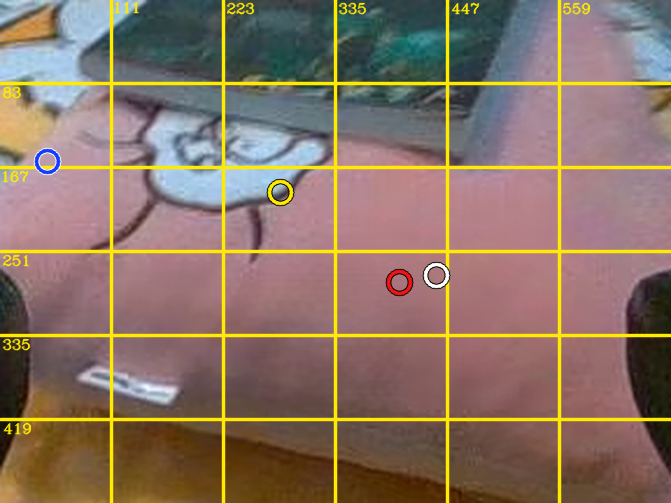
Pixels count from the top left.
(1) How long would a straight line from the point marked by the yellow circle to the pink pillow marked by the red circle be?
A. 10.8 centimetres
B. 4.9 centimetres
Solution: B
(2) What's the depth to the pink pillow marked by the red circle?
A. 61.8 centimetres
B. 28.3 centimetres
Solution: B
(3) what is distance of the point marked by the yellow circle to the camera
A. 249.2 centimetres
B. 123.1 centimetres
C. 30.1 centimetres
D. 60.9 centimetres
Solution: C
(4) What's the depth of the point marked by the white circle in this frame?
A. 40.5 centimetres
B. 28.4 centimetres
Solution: B
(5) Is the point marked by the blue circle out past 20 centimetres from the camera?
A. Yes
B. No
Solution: A
